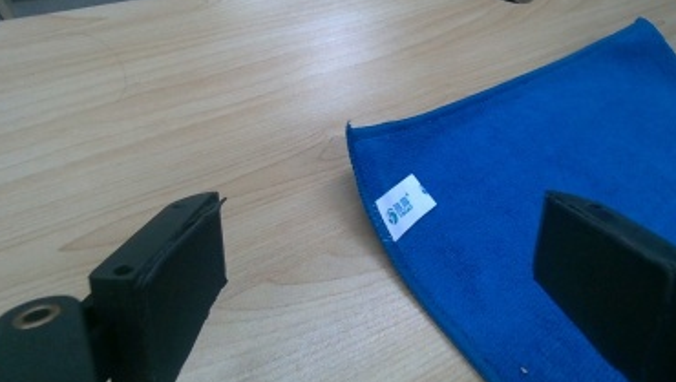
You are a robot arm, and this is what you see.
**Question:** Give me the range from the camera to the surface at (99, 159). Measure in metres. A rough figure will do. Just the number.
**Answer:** 0.20

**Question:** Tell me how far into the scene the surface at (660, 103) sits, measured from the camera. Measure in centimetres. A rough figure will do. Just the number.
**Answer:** 29

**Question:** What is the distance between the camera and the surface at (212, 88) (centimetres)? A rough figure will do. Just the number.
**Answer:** 24

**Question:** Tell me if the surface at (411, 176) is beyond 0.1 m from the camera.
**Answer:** Yes

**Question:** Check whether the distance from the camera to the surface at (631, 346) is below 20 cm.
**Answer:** Yes

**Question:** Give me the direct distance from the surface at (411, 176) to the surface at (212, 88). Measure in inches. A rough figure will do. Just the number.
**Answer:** 5

